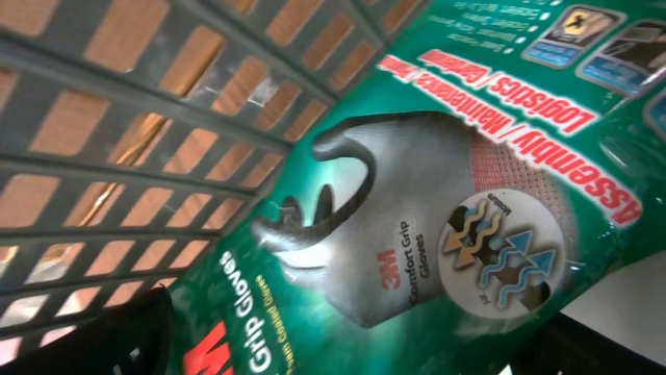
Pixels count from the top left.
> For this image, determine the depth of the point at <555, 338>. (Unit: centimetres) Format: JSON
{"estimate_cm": 7.2}
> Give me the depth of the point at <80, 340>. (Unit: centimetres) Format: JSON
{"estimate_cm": 6.4}
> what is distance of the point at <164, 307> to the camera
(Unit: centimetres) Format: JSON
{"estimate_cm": 9.2}
